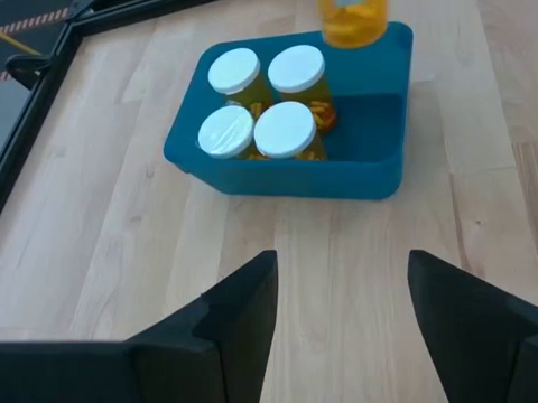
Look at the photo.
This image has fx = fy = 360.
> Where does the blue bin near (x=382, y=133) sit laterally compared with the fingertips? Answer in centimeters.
right 4.9
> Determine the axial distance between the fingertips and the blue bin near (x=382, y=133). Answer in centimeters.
21.5
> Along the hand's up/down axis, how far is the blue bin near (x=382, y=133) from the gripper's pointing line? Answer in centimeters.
up 0.7
